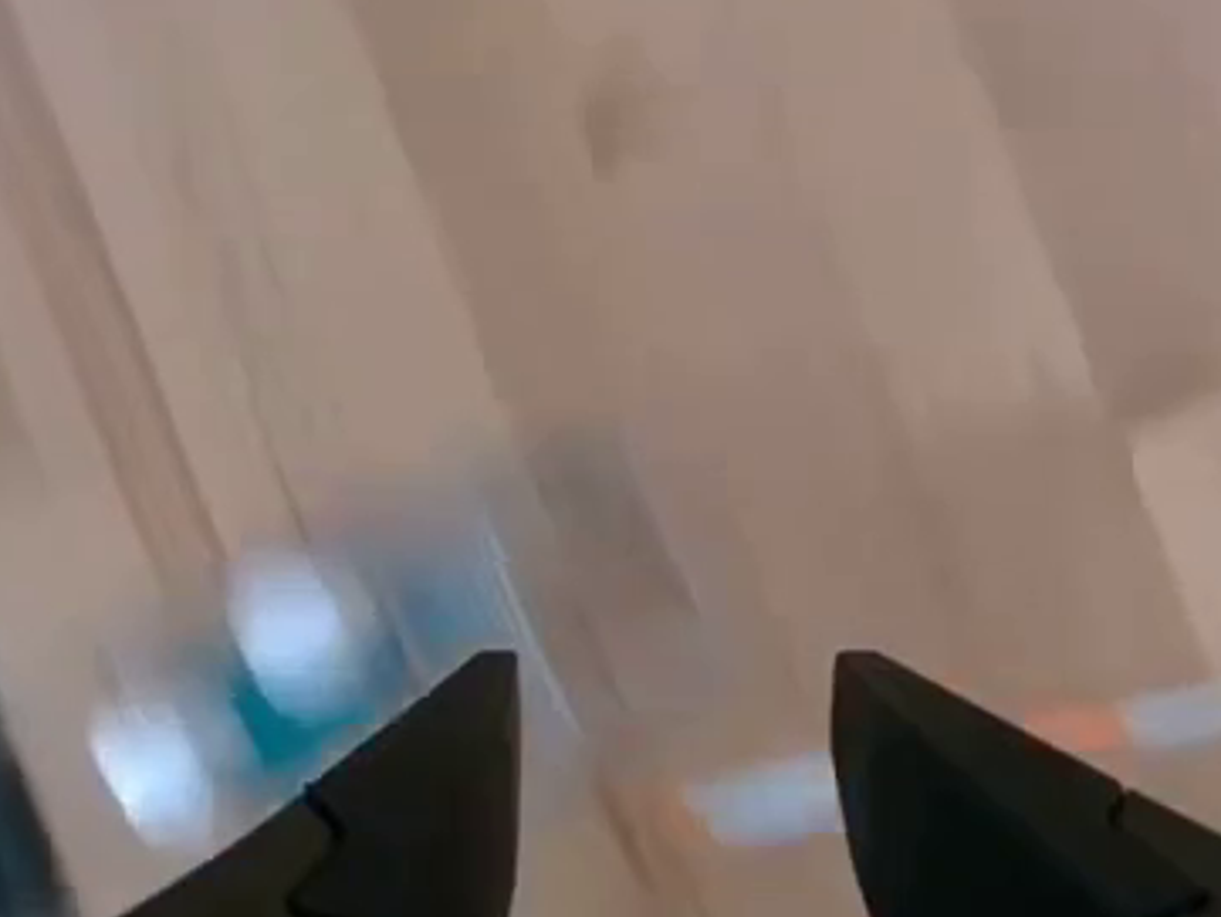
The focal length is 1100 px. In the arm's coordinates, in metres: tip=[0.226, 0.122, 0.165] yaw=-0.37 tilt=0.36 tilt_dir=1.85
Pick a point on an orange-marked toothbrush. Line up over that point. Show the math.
Orange-marked toothbrush: pixel (1202, 719)
Going straight down, the gripper lands at: (785, 536)
Gap right in the image ≈ 0.101 m
Gap up in the image ≈ -0.044 m
Image right, in the arm's axes = (cos(yaw), sin(yaw)) = (cos(-0.37), sin(-0.37)) = (0.932, -0.362)
Image up, in the arm's axes = (-sin(yaw), cos(yaw)) = (0.362, 0.932)
Move = gap right · image right + gap up · image up = 0.101 · (0.932, -0.362) + (-0.044) · (0.362, 0.932) = (0.078, -0.078) m
Target = tip + move = (0.226, 0.122) + (0.078, -0.078) = (0.304, 0.044) m
Distance to move = √(0.078² + (-0.078)²) = 0.110 m
Lined up to begin with (within 0.02 m)? 0.110 ≥ 0.02, so no
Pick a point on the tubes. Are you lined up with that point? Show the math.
Tubes: pixel (238, 698)
Going straight down, the gripper lands at: (785, 536)
Gap right in the image ≈ -0.157 m
Gap up in the image ≈ -0.050 m
Image right, in the arm's axes = (cos(yaw), sin(yaw)) = (cos(-0.37), sin(-0.37)) = (0.932, -0.362)
Image up, in the arm's axes = (-sin(yaw), cos(yaw)) = (0.362, 0.932)
Move = gap right · image right + gap up · image up = -0.157 · (0.932, -0.362) + (-0.050) · (0.362, 0.932) = (-0.164, 0.010) m
Target = tip + move = (0.226, 0.122) + (-0.164, 0.010) = (0.062, 0.132) m
Distance to move = √((-0.164)² + 0.010²) = 0.164 m
Lined up (within 0.02 m)? 0.164 ≥ 0.02, so no
